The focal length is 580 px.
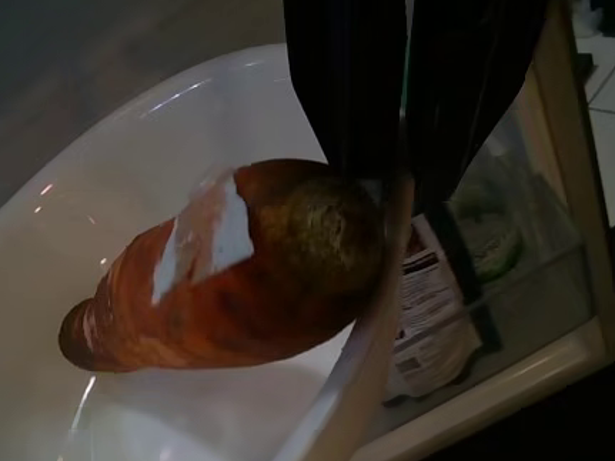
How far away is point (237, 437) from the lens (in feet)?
0.507

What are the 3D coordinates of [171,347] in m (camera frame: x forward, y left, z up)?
(0.126, 0.029, -0.025)

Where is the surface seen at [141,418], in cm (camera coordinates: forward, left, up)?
(17.4, 5.0, -5.7)

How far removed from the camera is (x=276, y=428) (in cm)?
14.7

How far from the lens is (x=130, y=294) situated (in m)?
0.140

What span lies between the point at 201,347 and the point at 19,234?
0.364 feet

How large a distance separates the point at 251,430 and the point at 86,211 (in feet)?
0.308

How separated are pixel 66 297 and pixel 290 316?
128mm

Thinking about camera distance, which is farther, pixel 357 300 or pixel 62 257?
pixel 62 257

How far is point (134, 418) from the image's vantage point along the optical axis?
176 mm

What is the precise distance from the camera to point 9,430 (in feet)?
0.604

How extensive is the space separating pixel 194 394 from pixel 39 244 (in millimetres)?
76

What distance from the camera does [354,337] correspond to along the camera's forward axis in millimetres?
99

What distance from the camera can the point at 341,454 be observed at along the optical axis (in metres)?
0.104

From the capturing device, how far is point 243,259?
0.309 ft

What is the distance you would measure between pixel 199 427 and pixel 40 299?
0.074 metres

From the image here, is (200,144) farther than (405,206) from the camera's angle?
Yes

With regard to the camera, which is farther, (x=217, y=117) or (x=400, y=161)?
(x=217, y=117)

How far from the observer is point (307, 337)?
0.101 m

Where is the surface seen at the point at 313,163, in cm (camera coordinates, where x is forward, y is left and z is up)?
(9.9, -0.1, 1.1)

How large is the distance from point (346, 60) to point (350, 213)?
2.4cm
